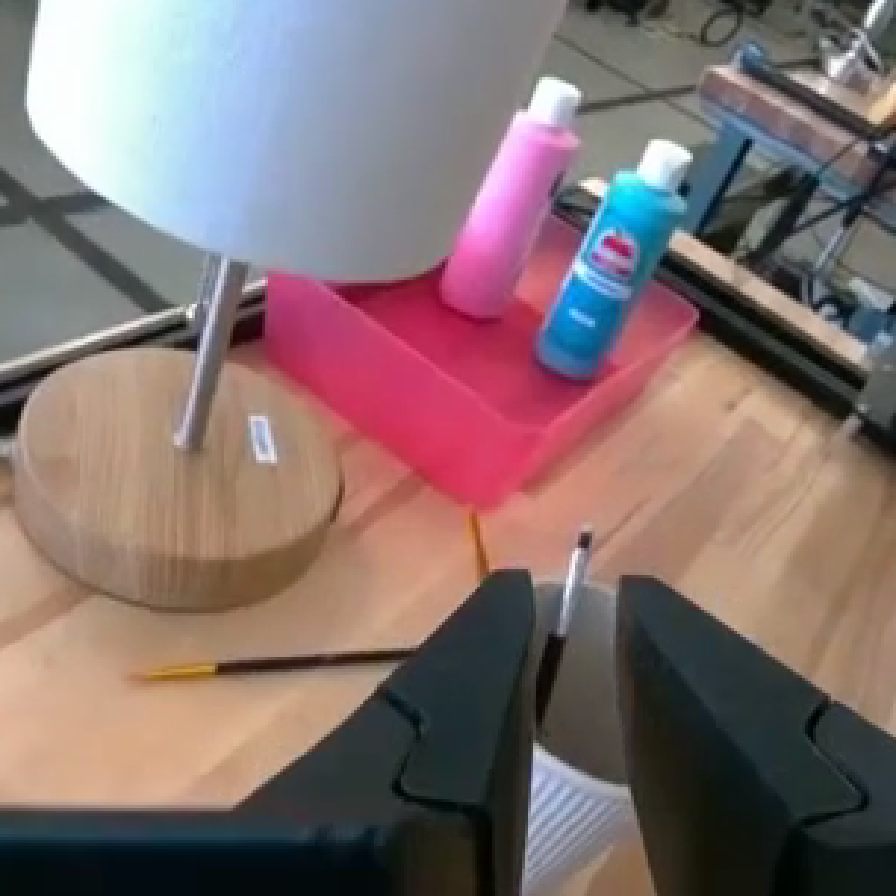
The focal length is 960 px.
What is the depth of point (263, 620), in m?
0.41
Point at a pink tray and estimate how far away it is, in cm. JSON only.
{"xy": [431, 378], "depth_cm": 49.0}
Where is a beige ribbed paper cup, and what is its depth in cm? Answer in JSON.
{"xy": [582, 820], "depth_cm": 28.1}
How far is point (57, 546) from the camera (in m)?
0.38
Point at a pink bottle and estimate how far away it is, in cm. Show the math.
Position in the image: (496, 237)
Endpoints: (464, 314), (567, 82)
Size in pixels = √((567 − 464)² + (314 − 82)²) = 254 px
Physical size ≈ 16.6 cm
Distance = focal length × physical size / size in pixels = 960 × 16.6 / 254 = 62.7 cm
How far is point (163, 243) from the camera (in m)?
2.37
